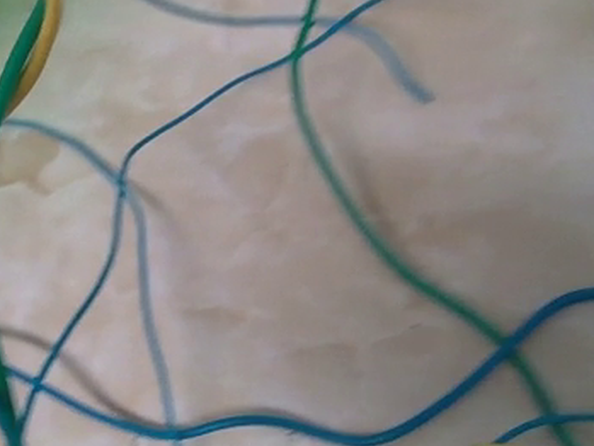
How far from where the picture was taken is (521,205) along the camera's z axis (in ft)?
0.643

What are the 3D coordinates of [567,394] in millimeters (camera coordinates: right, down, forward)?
(68, 43, 177)

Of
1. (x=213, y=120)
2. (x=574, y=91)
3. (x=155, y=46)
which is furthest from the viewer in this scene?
(x=155, y=46)

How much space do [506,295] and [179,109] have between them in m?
0.130

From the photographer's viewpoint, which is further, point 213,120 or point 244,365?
point 213,120

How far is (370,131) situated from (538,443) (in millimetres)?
102

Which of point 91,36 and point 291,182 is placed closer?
point 291,182

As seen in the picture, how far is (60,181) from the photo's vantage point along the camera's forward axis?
0.252 m

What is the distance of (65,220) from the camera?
9.63 inches

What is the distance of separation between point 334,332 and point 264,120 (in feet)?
0.257

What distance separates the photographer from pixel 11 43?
0.941 ft

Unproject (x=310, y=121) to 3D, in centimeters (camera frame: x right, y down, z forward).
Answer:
(0.4, -3.4, 22.6)

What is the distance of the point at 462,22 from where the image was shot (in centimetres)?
22.1

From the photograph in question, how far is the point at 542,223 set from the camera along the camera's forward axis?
19.3 cm

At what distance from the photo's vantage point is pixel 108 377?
0.713 feet

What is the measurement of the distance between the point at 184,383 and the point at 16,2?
7.79 inches

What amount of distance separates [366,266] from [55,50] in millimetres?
167

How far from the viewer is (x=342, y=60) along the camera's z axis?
230mm

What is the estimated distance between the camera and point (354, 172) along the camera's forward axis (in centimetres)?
21.5

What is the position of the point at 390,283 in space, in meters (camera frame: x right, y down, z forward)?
(0.027, 0.018, 0.200)

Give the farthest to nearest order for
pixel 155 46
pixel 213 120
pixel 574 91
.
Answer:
pixel 155 46 → pixel 213 120 → pixel 574 91

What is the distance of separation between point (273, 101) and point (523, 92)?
8.0 centimetres
